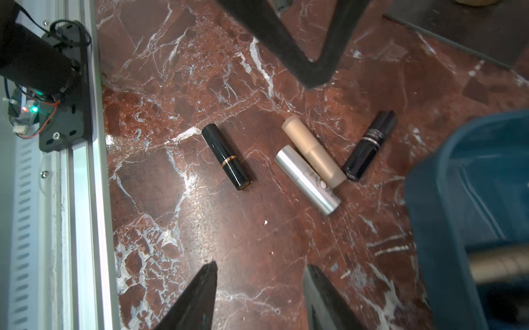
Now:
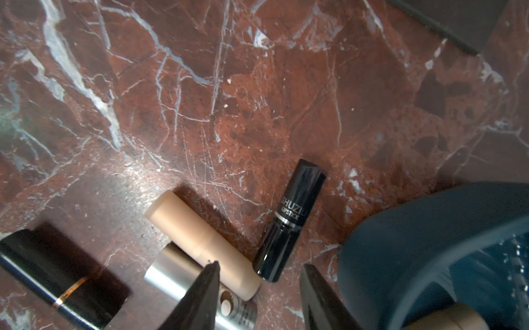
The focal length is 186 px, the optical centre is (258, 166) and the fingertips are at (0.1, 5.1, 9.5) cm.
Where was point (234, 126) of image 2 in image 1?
[336, 93]
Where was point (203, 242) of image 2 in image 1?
[311, 144]
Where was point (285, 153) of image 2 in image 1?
[367, 112]
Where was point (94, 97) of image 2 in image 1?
[264, 73]
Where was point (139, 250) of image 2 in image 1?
[266, 153]
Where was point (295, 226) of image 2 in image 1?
[376, 143]
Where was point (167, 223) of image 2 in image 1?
[295, 129]
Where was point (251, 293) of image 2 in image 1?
[337, 183]
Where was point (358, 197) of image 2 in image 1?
[420, 147]
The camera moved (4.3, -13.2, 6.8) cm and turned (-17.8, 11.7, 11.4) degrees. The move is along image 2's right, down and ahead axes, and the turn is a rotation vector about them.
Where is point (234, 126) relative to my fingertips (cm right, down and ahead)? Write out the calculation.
Same point in image 1: (336, 93)
Lens distortion: small
Corrected for the turn = (336, 93) rotated by (17.8, -11.7, -11.4) degrees = (281, 9)
Disparity in y = 9 − 126 = -117 px
Pixels from centre = 9 − 166 = -157 px
Depth = (focal length × move down − pixels from centre × move ahead) / disparity = (186 × (-13.2) − (-157) × 6.8) / (-117) = (-2455.2 − (-1067.6)) / (-117) = -1387.6 / (-117) = 11.9 cm
Right of the camera ≈ -1.5 cm
Down from the camera ≈ -2.4 cm
From the fingertips = (right, down, depth) − fingertips = (-1.5, -2.4, 11.9) − (0.1, 5.1, 9.5) = (-1.6, -7.5, 2.4) cm
Would closing now pinch that exact spot? no
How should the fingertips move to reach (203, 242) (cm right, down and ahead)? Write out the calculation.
Same point in image 1: (311, 144)
Lens distortion: small
Corrected for the turn = (311, 144) rotated by (17.8, -11.7, -11.4) degrees = (263, 76)
Disparity in y = 76 − 242 = -166 px
Pixels from centre = 76 − 166 = -90 px
Depth = (focal length × move down − pixels from centre × move ahead) / disparity = (186 × (-13.2) − (-90) × 6.8) / (-166) = (-2455.2 − (-612)) / (-166) = -1843.2 / (-166) = 11.1 cm
Right of the camera ≈ -3.3 cm
Down from the camera ≈ 4.2 cm
From the fingertips = (right, down, depth) − fingertips = (-3.3, 4.2, 11.1) − (0.1, 5.1, 9.5) = (-3.4, -0.9, 1.6) cm
Would closing now pinch that exact spot? no
